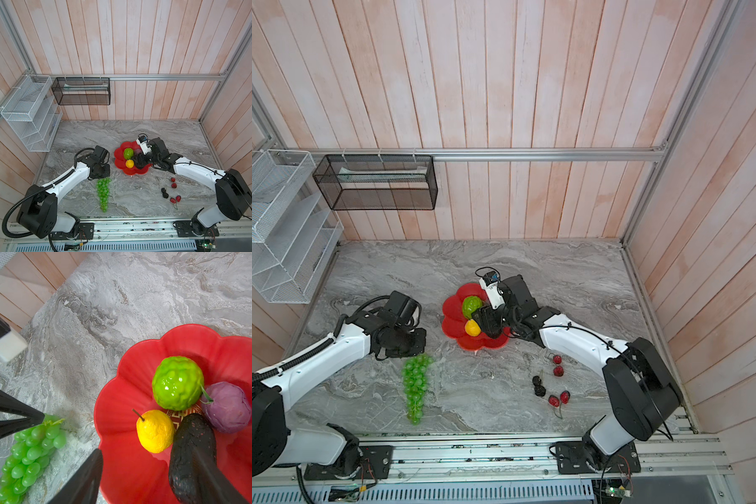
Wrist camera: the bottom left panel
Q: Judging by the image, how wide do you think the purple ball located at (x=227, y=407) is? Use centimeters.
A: 4.8
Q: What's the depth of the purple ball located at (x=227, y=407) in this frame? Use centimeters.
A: 15.5
